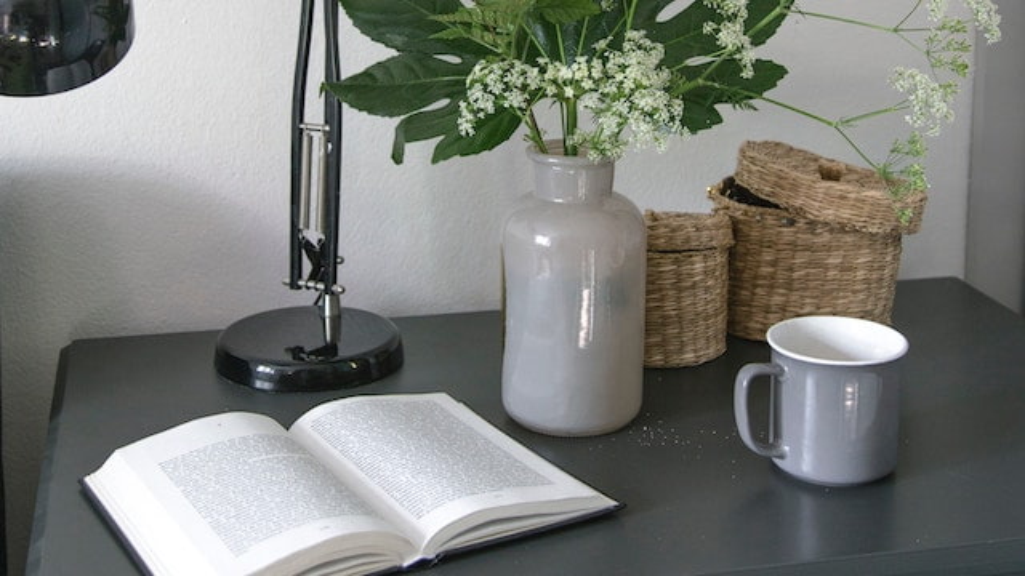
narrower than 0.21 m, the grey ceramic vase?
Yes.

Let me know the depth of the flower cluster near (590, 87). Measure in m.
1.39 m.

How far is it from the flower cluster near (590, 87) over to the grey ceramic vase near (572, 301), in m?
0.17 m.

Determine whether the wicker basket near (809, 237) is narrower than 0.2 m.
Yes.

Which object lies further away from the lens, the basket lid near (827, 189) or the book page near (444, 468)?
The basket lid.

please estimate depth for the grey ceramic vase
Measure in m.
1.48 m.

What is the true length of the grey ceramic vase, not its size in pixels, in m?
0.19 m.

